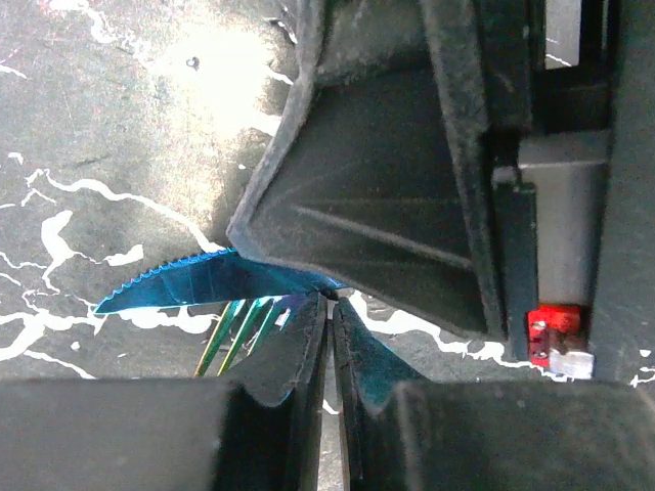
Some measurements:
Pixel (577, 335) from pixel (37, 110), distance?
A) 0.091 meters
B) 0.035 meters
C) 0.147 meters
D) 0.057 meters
C)
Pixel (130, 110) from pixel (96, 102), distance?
0.009 meters
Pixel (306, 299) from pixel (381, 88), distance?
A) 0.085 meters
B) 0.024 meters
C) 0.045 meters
A)
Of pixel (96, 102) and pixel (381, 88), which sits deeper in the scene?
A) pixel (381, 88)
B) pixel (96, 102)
B)
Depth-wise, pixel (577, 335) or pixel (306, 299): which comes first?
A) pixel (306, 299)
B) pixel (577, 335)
B)
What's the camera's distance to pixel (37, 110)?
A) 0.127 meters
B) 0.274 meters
A)
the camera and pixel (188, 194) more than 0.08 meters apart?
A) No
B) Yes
B)
